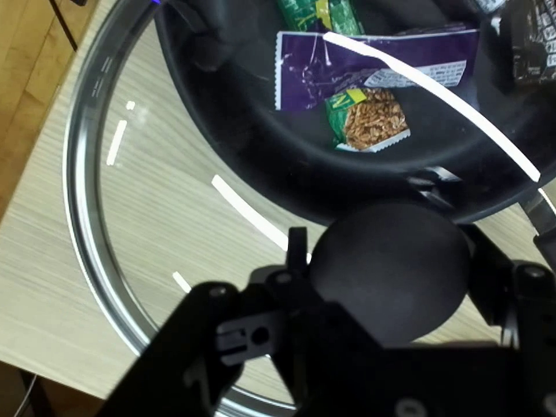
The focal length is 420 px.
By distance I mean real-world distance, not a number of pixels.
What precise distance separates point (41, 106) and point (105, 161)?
0.88 m

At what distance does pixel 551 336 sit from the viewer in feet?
0.27

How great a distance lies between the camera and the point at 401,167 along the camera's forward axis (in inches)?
12.31

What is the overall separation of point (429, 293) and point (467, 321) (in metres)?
0.29

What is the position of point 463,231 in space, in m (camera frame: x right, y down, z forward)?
(0.068, 0.009, 0.151)

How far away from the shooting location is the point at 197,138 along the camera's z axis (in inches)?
12.36

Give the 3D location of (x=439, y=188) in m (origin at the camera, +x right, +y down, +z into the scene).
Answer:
(0.120, -0.015, 0.305)

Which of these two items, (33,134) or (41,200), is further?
(33,134)

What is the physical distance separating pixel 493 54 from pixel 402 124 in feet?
0.25

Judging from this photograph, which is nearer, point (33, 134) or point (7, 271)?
point (7, 271)

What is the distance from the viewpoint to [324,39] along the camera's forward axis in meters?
0.22

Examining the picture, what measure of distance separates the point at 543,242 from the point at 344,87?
170mm

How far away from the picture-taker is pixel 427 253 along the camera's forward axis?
14.2 centimetres

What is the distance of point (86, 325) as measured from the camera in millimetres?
394

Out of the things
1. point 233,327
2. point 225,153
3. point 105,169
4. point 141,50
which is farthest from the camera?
point 105,169

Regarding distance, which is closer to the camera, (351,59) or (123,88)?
(351,59)

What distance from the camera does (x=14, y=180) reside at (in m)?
1.14

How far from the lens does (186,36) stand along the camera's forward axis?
0.771 ft

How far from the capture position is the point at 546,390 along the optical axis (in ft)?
0.23

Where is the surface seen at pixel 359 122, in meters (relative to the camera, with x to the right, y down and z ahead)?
(0.056, -0.059, 0.286)

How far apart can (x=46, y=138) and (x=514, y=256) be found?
1.268 ft

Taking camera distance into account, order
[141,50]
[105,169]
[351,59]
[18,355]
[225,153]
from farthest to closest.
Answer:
[18,355] > [105,169] > [141,50] > [225,153] > [351,59]
